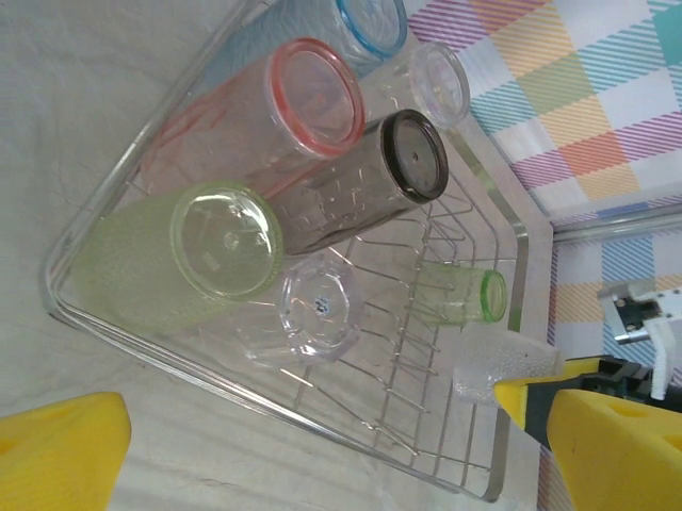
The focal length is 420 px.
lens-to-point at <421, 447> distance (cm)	48.4
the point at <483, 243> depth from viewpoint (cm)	66.2
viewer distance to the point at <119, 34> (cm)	30.7
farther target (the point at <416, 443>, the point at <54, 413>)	point at <416, 443>
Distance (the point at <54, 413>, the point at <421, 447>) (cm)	47.4
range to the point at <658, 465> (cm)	6.3
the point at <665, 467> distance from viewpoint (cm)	6.2
